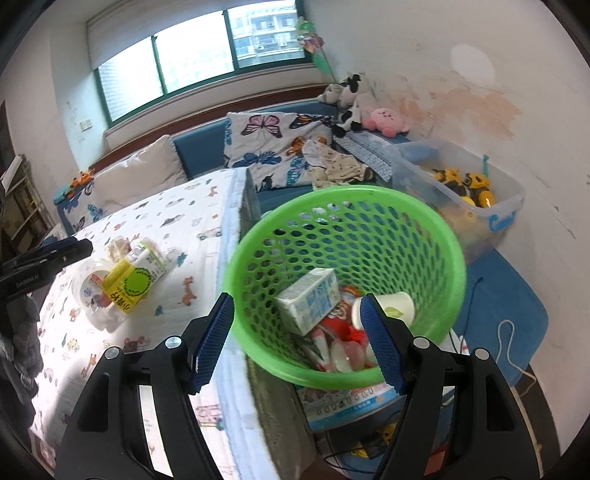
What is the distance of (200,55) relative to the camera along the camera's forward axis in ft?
4.500

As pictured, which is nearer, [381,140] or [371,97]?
[381,140]

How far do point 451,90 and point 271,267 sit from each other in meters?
0.865

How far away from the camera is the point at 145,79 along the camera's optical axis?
4.385ft

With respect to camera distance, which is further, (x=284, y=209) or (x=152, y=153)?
(x=152, y=153)

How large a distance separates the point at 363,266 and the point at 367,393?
0.244 meters

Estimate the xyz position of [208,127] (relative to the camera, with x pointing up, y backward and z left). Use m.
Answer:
(0.617, -1.096, 0.489)

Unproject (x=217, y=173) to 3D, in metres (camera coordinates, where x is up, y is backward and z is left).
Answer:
(0.175, -0.573, 0.214)

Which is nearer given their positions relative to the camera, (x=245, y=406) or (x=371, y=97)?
(x=245, y=406)

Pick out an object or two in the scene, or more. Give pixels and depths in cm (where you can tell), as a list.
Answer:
- small white-blue carton (309, 299): 32.6 cm
- blue mat (508, 314)
- tilted green mesh basket (331, 192)
- paper cup (394, 307): 30.9 cm

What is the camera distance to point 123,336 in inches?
8.84

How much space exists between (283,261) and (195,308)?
152mm

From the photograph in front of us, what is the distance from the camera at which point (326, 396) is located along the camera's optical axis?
34.4cm

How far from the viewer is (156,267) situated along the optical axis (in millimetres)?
290

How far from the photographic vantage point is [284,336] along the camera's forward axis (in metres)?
0.318

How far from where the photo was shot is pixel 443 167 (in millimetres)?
736

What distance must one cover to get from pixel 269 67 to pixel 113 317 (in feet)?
6.847

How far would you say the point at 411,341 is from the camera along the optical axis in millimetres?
73
